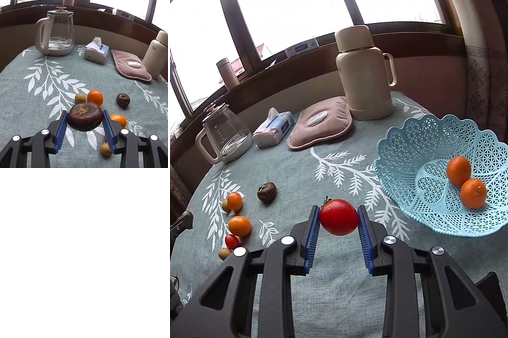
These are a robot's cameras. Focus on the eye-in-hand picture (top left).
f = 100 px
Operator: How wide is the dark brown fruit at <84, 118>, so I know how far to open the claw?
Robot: About 3.9 centimeters
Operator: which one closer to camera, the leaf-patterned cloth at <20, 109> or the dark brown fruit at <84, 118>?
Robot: The dark brown fruit
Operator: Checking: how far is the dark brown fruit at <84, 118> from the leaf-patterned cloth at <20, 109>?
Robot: About 16.8 centimeters
